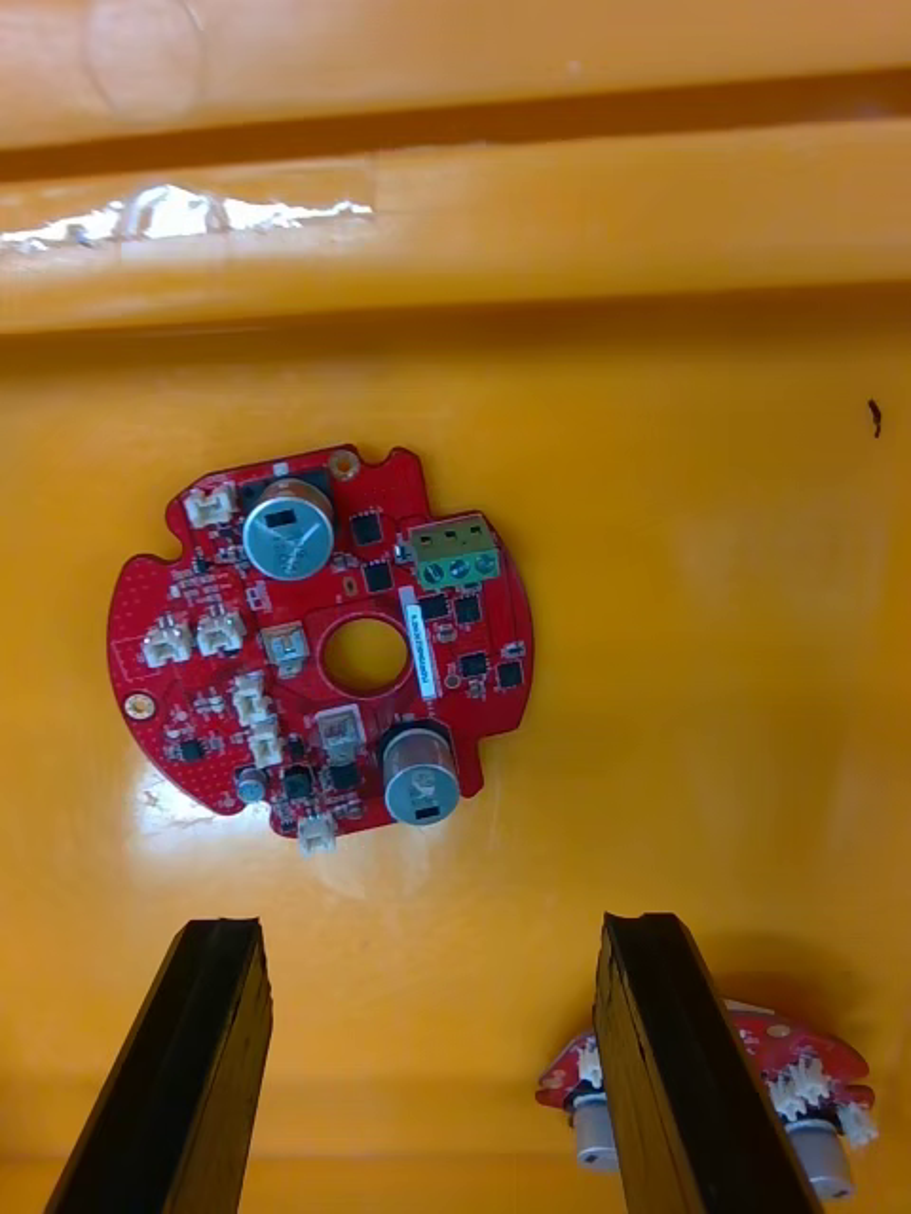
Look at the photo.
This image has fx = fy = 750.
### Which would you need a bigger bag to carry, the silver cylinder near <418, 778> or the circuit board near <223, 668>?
the circuit board

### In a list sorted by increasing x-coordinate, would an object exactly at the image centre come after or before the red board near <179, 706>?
after

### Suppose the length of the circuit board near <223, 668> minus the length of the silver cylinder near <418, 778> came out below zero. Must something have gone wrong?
yes

